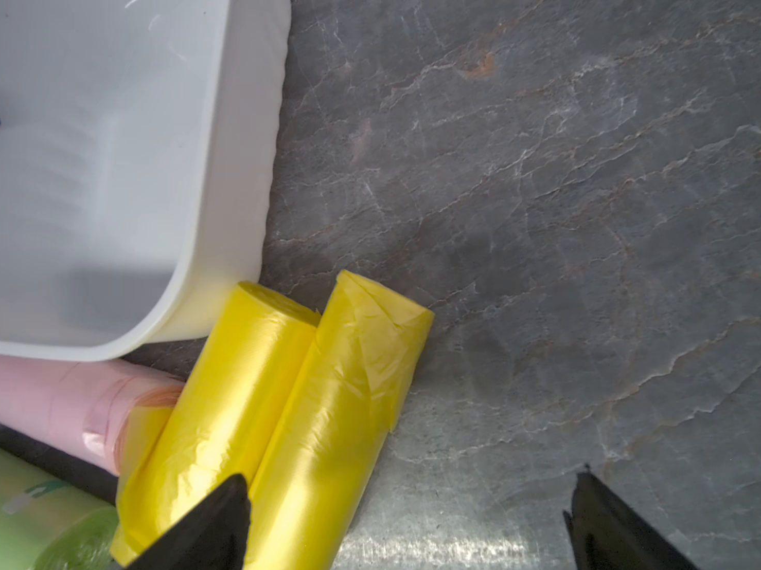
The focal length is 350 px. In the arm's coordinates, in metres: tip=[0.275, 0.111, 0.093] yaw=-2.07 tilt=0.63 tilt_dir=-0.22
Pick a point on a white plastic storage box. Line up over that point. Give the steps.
White plastic storage box: at (87, 236)
Where the gripper would land: (439, 432)
Gap right in the picture ≈ -0.228 m
Gap up in the picture ≈ 0.105 m
Picture right, in the arm's axes = (cos(yaw), sin(yaw)) = (cos(-2.07), sin(-2.07)) = (-0.479, -0.878)
Picture up, in the arm's axes = (-sin(yaw), cos(yaw)) = (0.878, -0.479)
Move = gap right * picture right + gap up * picture up = -0.228 * (-0.479, -0.878) + 0.105 * (0.878, -0.479) = (0.201, 0.150) m
Goal = tip + move = (0.275, 0.111) + (0.201, 0.150) = (0.476, 0.261) m
Distance to move = sqrt(0.201^2 + 0.150^2) = 0.251 m
Lined up before the move (within 0.02 m)? 0.251 >= 0.02, so no
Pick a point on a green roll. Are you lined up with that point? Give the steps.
Green roll: at (8, 528)
Where the gripper would land: (439, 432)
Gap right in the picture ≈ -0.215 m
Gap up in the picture ≈ -0.048 m
Picture right, in the arm's axes = (cos(yaw), sin(yaw)) = (cos(-2.07), sin(-2.07)) = (-0.479, -0.878)
Picture up, in the arm's axes = (-sin(yaw), cos(yaw)) = (0.878, -0.479)
Move = gap right * picture right + gap up * picture up = -0.215 * (-0.479, -0.878) + (-0.048) * (0.878, -0.479) = (0.061, 0.212) m
Goal = tip + move = (0.275, 0.111) + (0.061, 0.212) = (0.336, 0.323) m
Distance to move = sqrt(0.061^2 + 0.212^2) = 0.221 m
Lined up (within 0.02 m)? 0.221 >= 0.02, so no
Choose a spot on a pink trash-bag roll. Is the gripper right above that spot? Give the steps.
Pink trash-bag roll: at (70, 403)
Where the gripper would land: (439, 432)
Gap right in the picture ≈ -0.169 m
Gap up in the picture ≈ 0.013 m
Picture right, in the arm's axes = (cos(yaw), sin(yaw)) = (cos(-2.07), sin(-2.07)) = (-0.479, -0.878)
Picture up, in the arm's axes = (-sin(yaw), cos(yaw)) = (0.878, -0.479)
Move = gap right * picture right + gap up * picture up = -0.169 * (-0.479, -0.878) + 0.013 * (0.878, -0.479) = (0.092, 0.142) m
Goal = tip + move = (0.275, 0.111) + (0.092, 0.142) = (0.367, 0.253) m
Distance to move = sqrt(0.092^2 + 0.142^2) = 0.169 m
Lined up (within 0.02 m)? 0.169 >= 0.02, so no
